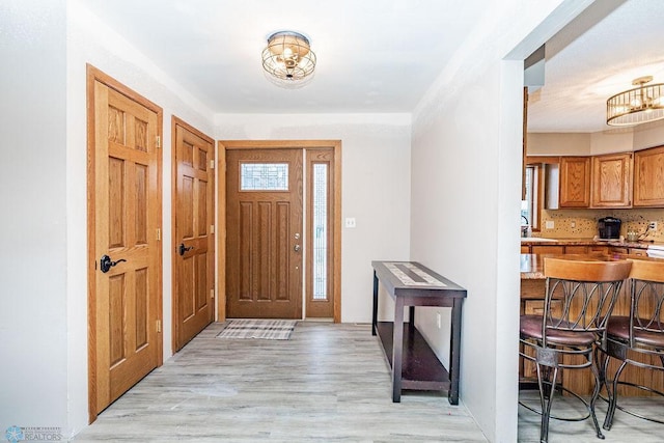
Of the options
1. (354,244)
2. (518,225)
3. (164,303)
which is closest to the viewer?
(518,225)

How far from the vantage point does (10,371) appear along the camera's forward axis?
181 cm

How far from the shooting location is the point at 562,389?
7.50 ft

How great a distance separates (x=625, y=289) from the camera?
2.21 metres

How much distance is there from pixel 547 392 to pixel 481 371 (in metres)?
0.74

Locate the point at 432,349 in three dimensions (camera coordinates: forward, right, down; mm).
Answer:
(2861, 832, 1060)

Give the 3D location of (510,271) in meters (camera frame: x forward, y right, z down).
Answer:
(1.78, 0.93, 0.26)

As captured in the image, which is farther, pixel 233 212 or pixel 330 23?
pixel 233 212

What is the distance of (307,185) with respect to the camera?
399 centimetres

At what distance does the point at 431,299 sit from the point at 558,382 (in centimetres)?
108

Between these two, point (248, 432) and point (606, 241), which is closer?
point (248, 432)

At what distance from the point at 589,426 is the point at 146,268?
305cm

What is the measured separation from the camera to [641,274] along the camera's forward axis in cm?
180

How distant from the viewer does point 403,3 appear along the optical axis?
6.09 ft

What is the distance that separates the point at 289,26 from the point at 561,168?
440 cm

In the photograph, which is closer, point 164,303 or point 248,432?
point 248,432

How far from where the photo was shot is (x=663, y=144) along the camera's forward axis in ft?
13.2

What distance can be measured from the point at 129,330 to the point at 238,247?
5.74 ft

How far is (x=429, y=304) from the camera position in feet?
7.48

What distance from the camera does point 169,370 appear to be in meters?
2.69

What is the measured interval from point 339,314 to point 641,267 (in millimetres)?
2722

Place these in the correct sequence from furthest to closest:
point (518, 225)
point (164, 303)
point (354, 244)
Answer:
point (354, 244), point (164, 303), point (518, 225)

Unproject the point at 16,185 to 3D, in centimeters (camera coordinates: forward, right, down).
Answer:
(179, -164, -19)
